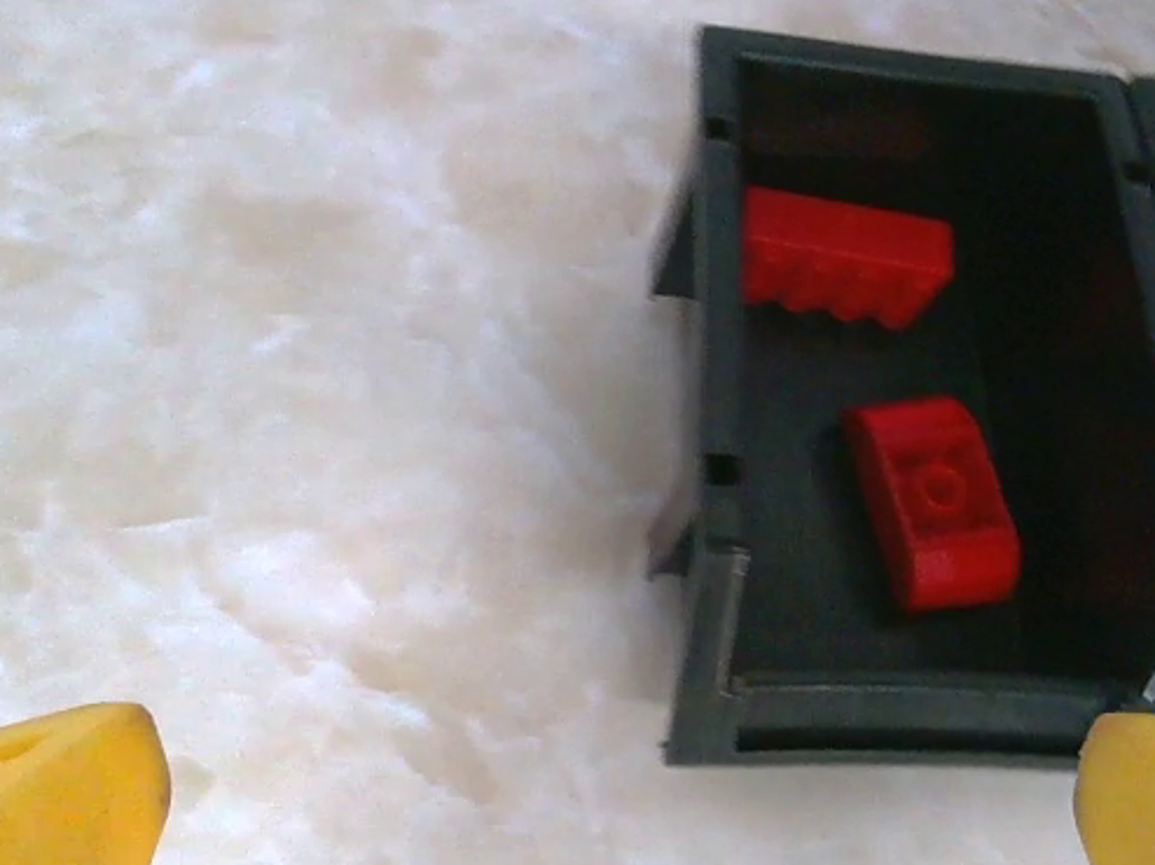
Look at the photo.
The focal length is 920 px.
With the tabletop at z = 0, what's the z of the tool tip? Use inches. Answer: 6.1 inches
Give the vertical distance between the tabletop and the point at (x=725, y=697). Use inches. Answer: 1.8 inches
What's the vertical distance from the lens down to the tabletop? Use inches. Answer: 10.0 inches
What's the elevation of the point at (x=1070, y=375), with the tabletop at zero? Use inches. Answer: 1.7 inches
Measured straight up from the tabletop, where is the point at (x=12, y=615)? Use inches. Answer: 0.0 inches
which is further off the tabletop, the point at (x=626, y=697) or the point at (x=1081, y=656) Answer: the point at (x=1081, y=656)
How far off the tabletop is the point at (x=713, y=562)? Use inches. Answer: 2.9 inches
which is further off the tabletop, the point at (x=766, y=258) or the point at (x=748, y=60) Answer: the point at (x=748, y=60)
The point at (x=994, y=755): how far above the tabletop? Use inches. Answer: 1.3 inches
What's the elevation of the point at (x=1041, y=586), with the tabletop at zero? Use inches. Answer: 0.6 inches
